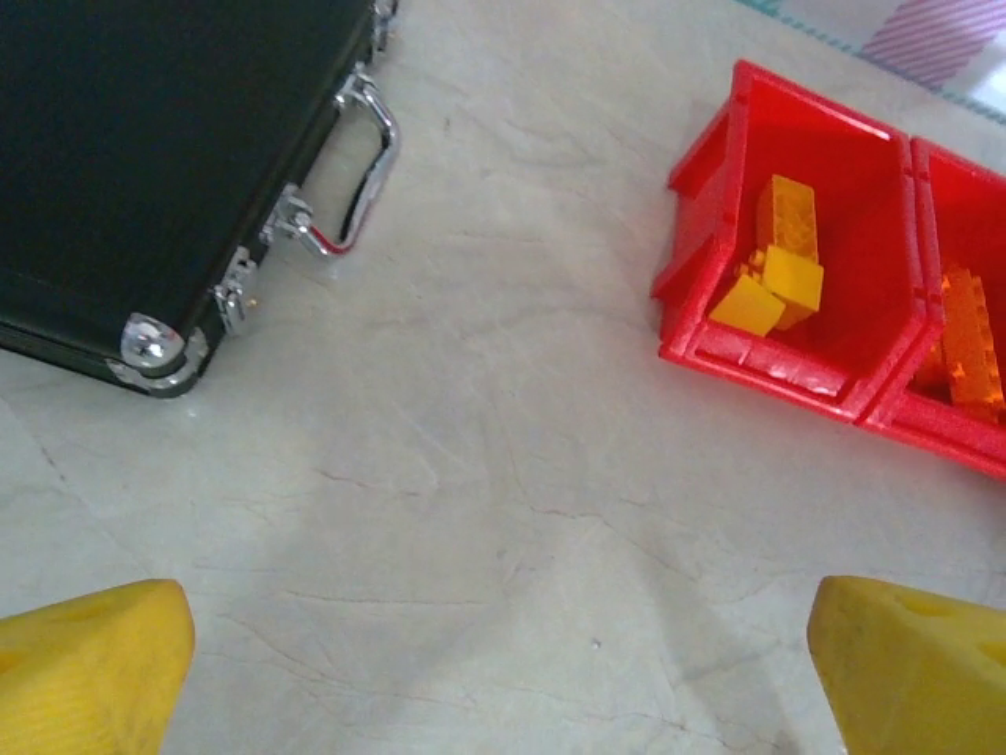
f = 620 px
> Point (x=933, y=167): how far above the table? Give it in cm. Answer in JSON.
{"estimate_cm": 7.4}
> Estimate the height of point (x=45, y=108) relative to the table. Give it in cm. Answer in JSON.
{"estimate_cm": 6.2}
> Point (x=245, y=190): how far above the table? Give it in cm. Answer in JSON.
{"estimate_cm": 6.2}
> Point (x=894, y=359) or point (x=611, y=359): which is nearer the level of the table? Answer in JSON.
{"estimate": "point (x=611, y=359)"}
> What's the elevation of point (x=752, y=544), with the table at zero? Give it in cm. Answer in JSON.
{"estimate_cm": 0.0}
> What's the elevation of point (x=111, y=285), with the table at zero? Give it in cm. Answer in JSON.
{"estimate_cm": 6.3}
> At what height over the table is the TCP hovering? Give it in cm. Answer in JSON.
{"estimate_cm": 19.5}
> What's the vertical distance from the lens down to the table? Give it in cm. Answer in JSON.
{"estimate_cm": 29.0}
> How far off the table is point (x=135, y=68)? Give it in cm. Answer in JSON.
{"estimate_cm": 6.3}
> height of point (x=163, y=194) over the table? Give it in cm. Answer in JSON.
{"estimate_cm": 6.2}
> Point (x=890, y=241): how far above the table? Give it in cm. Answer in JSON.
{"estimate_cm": 6.8}
